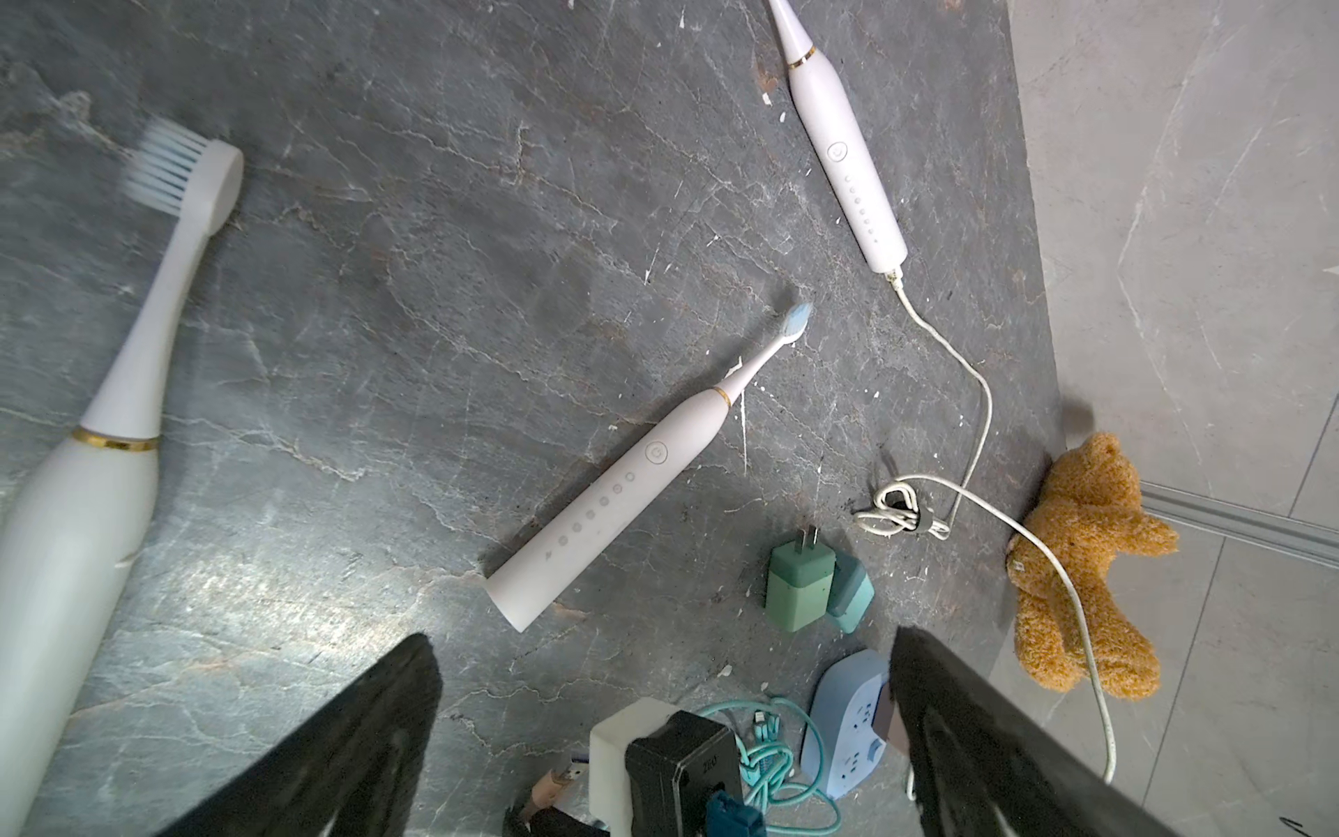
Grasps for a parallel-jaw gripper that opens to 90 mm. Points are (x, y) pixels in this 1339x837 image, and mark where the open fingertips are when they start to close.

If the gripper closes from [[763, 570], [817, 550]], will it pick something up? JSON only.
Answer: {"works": true}

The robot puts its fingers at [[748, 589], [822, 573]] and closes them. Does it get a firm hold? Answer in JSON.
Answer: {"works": true}

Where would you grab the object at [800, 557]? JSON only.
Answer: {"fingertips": [[753, 571], [826, 537]]}

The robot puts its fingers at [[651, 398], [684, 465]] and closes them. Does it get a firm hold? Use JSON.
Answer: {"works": true}

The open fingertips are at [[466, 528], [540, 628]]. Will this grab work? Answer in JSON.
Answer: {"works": false, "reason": "off_balance"}

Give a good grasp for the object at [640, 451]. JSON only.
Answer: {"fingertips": [[640, 383], [691, 475]]}

